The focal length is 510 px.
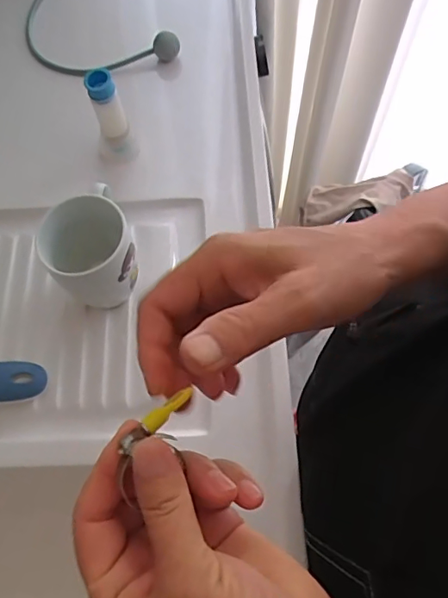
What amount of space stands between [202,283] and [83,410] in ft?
0.93

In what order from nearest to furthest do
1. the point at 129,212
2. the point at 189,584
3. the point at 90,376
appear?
the point at 189,584 → the point at 90,376 → the point at 129,212

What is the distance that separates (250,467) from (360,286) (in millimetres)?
258

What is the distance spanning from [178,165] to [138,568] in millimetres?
951

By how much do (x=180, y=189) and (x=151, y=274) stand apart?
1.950ft

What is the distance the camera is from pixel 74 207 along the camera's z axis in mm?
436

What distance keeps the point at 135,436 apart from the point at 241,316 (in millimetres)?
69

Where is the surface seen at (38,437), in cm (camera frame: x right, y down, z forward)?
(-16.7, 12.4, 45.2)

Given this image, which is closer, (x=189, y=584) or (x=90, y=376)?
(x=189, y=584)

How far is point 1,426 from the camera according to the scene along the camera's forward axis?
0.46 m

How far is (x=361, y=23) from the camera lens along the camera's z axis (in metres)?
0.55

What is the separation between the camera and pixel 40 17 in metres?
0.77

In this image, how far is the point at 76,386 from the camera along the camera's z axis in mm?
474

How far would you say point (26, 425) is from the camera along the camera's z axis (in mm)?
459

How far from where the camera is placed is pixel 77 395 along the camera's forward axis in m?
0.47

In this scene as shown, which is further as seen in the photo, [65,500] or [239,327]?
[65,500]

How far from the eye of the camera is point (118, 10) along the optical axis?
771mm

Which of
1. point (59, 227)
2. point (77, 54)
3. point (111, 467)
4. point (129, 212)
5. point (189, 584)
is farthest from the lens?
point (77, 54)

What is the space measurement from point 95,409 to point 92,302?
9.9cm

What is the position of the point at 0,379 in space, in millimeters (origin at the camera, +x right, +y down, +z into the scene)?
(-204, 74, 456)

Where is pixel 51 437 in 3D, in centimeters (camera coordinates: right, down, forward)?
(-15.5, 12.4, 45.1)

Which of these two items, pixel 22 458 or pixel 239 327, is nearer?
pixel 239 327

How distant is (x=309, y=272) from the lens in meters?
0.22
